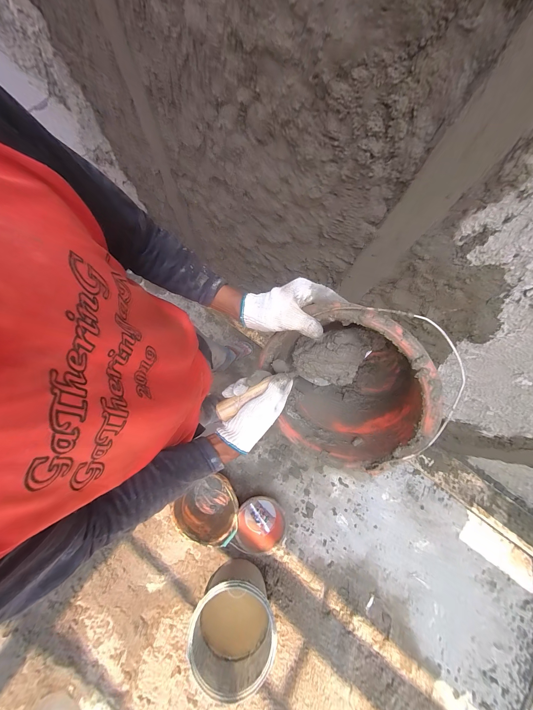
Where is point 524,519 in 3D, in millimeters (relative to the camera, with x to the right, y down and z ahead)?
(1267, 807, 1251)

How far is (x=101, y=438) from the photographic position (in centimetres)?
26.3

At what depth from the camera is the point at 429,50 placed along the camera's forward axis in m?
0.361

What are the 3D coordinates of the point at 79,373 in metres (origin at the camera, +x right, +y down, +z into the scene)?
(-0.172, 0.017, 0.233)

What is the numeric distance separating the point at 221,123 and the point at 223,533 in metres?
1.467

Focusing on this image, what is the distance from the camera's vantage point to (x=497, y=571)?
1211mm

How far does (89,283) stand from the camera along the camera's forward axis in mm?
238

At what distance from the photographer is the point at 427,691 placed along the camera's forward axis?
3.469 ft

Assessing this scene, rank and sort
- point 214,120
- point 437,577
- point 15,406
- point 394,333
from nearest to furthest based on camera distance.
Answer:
point 15,406 < point 394,333 < point 214,120 < point 437,577

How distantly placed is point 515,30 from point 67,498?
0.725 meters

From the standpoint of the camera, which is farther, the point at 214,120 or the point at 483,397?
the point at 483,397

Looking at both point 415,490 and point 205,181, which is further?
point 415,490

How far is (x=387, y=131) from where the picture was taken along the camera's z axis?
46.4cm

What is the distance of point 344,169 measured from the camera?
0.569 m

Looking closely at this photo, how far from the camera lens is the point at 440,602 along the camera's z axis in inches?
46.29

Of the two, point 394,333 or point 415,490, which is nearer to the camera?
point 394,333

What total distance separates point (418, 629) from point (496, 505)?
2.235ft

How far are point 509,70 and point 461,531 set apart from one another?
1686 mm

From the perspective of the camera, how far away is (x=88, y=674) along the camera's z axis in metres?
1.092

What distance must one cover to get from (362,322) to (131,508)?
412 millimetres

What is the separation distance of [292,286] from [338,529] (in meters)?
1.355

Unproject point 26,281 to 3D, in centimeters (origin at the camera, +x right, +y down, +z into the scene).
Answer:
(-17.3, -5.3, 18.4)

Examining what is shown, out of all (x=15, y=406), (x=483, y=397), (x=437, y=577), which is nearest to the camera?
(x=15, y=406)
